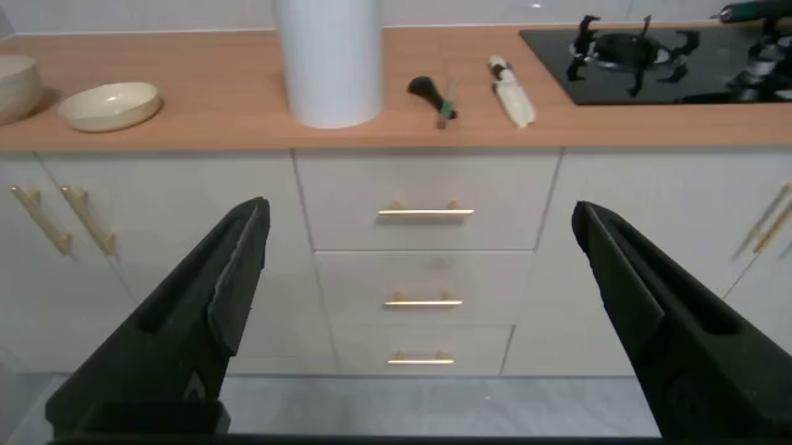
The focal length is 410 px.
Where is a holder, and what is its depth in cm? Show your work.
Pixel: (329, 61)
Edge pixels: (284, 65), (381, 62)
Apparent size = sqrt((381 - 284)^2 + (65 - 62)^2) = 97 px
Physical size: about 12.8 cm
Distance from the camera = focal length * physical size / apparent size = 410 * 12.8 / 97 = 54.1 cm
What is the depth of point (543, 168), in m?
0.585
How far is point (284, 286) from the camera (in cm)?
75.6
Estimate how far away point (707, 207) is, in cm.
62.9
